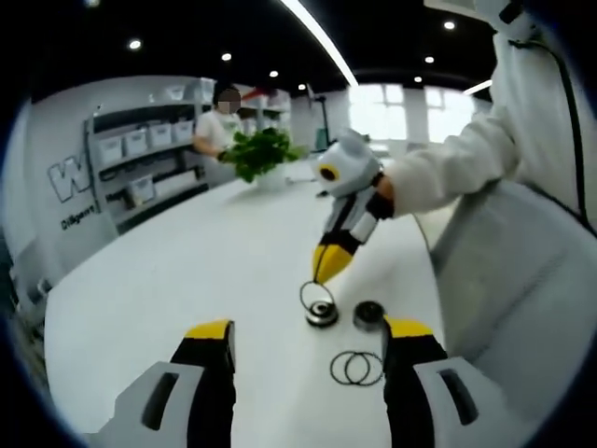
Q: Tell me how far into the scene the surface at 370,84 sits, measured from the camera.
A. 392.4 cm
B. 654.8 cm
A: A
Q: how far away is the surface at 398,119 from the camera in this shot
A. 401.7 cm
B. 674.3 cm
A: A
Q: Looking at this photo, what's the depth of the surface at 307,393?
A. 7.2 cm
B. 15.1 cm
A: B
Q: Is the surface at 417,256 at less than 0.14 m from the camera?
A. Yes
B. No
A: B
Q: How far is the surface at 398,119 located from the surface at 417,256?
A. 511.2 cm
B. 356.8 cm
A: A
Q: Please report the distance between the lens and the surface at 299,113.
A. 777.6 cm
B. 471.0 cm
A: B
